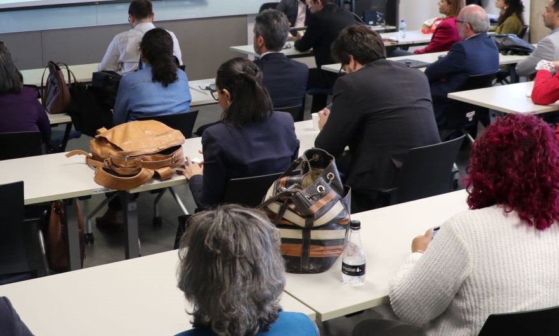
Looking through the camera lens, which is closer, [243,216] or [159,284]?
[243,216]

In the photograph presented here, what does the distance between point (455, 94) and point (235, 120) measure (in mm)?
2488

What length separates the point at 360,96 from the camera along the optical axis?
3913mm

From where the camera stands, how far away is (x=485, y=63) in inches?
242

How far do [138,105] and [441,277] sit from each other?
9.29ft

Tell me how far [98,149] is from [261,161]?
0.79 m

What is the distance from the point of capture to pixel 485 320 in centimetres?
224

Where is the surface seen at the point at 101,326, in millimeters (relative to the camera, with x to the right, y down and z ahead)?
(-496, 444, 2270)

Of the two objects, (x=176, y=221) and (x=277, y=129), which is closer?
(x=277, y=129)

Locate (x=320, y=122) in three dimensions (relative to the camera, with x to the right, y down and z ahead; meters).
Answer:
(0.22, -0.25, 4.55)

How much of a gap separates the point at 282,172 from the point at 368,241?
802 millimetres

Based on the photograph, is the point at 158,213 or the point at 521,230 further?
the point at 158,213

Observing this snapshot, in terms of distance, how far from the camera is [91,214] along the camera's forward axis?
477cm

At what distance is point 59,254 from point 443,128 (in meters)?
3.25

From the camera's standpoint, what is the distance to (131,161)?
11.9ft

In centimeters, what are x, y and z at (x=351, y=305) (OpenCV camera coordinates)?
(21, 40, 243)

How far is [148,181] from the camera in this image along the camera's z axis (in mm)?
3723

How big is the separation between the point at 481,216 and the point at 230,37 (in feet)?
30.0

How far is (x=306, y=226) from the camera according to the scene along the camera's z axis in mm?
2577

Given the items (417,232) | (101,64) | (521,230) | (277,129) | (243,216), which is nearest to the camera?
(243,216)

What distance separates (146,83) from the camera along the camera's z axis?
474cm

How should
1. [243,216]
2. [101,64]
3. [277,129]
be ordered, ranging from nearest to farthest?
[243,216]
[277,129]
[101,64]

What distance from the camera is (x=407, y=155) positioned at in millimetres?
3776
